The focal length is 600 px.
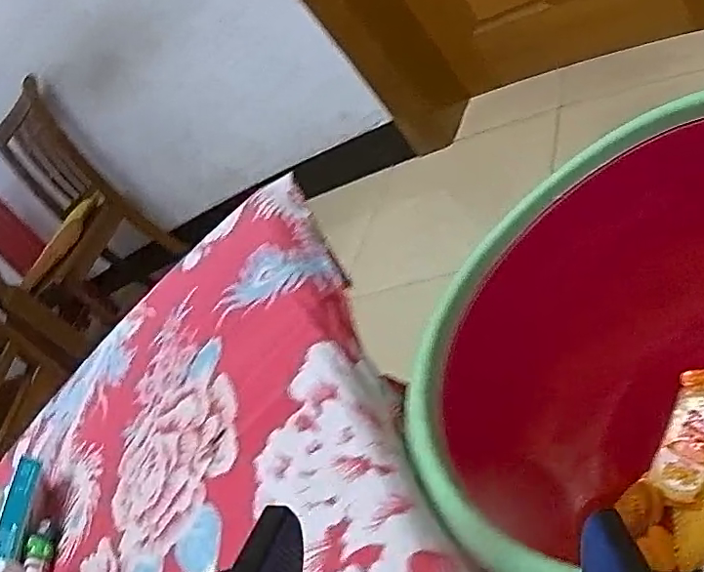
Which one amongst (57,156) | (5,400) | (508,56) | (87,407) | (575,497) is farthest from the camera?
(57,156)

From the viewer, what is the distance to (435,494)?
21.1 cm

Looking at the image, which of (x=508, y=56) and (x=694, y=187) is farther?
(x=508, y=56)

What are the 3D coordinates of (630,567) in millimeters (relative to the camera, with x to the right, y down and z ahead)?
(44, 45, 82)

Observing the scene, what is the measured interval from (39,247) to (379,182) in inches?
61.57

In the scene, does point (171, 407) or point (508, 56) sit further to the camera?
point (508, 56)

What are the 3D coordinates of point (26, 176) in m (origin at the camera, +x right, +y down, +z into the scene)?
(-1.212, -0.435, 1.974)

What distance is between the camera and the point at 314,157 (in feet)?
5.65

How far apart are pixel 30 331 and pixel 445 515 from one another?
1535 millimetres

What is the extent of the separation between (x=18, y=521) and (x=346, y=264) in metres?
1.18

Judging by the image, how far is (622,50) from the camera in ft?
4.43

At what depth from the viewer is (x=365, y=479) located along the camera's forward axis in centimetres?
21.2

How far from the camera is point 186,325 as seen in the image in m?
0.41

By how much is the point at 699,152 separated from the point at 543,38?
131.8 centimetres

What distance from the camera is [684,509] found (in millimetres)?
343

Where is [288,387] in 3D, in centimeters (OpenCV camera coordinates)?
(-3.1, 4.7, 28.3)

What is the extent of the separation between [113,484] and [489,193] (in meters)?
1.10

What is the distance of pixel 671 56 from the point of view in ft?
3.98

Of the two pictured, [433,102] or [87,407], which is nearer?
[87,407]

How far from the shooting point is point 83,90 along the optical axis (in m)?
1.74

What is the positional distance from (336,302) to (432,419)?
0.11 meters

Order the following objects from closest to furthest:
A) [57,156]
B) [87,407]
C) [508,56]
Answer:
[87,407] < [508,56] < [57,156]

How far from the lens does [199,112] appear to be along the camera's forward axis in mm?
1714
